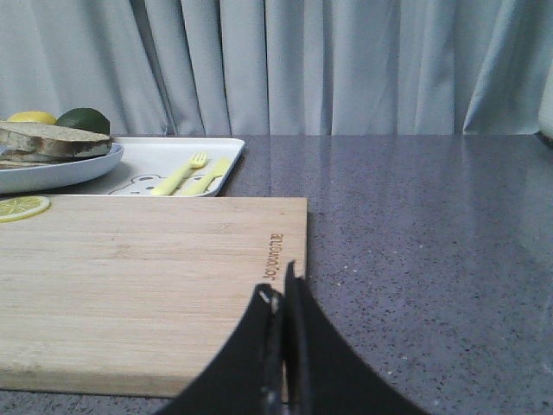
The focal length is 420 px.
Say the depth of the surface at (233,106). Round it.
30 in.
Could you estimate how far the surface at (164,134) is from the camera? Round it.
31 in.
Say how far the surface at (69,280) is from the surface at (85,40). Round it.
23 in.
